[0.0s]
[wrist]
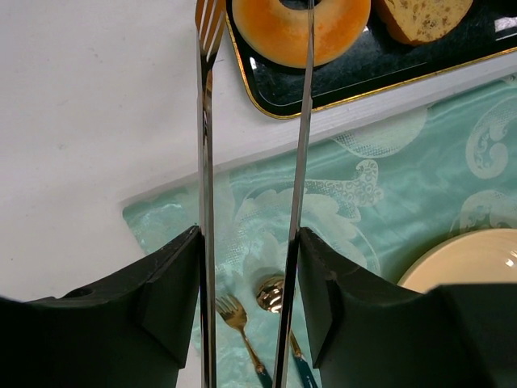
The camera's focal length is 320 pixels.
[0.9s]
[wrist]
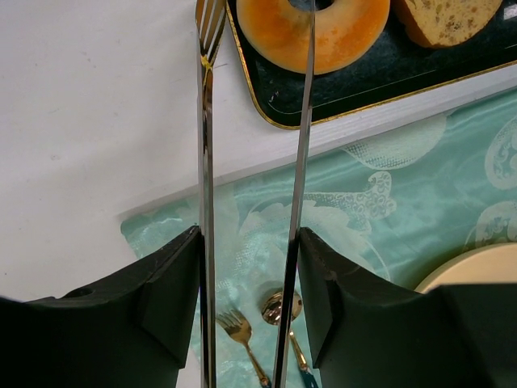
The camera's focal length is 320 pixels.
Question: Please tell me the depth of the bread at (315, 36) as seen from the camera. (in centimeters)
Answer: The z-distance from the camera to the bread at (315, 36) is 19.6 cm.

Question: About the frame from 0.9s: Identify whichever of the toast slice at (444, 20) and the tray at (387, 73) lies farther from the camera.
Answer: Given the toast slice at (444, 20) and the tray at (387, 73), the farther one from the lens is the tray.

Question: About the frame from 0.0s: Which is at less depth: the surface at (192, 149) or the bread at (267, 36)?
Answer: Out of the surface at (192, 149) and the bread at (267, 36), closest to the camera is the bread at (267, 36).

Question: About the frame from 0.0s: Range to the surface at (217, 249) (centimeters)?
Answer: The camera is separated from the surface at (217, 249) by 29.6 cm.

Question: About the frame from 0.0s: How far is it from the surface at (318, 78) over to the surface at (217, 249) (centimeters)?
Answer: From the surface at (318, 78) to the surface at (217, 249) it is 17.6 cm.

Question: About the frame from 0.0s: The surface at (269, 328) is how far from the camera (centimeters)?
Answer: Along the camera's viewing axis, the surface at (269, 328) is 32.6 cm out.

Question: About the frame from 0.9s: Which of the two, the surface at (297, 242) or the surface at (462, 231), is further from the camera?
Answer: Given the surface at (297, 242) and the surface at (462, 231), the farther one from the lens is the surface at (462, 231).

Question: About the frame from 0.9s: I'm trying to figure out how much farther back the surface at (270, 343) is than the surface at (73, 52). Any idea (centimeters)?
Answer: The extra depth of the surface at (270, 343) over the surface at (73, 52) is 8.8 cm.

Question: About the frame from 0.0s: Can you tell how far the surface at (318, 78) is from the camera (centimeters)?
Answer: The distance from the camera to the surface at (318, 78) is 26.2 cm.

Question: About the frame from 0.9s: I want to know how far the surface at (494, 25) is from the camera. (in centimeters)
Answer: The camera is separated from the surface at (494, 25) by 23.6 cm.

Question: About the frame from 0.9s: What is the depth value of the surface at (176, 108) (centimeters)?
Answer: The range from the camera to the surface at (176, 108) is 24.4 cm.

